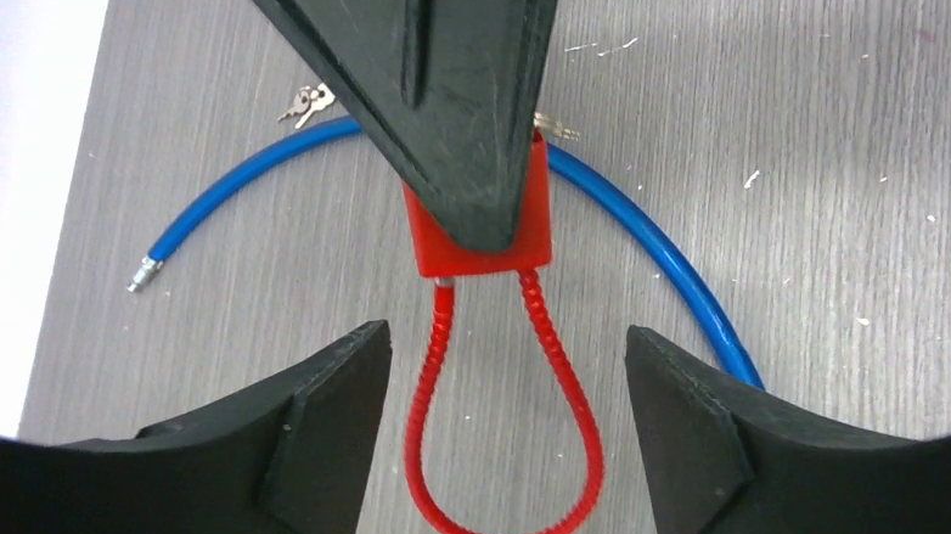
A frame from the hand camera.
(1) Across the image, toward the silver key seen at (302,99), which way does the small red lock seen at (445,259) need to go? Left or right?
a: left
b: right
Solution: a
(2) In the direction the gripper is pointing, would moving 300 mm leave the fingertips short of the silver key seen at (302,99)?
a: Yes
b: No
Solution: b
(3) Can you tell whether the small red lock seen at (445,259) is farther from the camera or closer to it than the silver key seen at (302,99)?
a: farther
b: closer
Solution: b
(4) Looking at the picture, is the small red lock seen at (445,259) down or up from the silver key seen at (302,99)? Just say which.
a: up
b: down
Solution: b
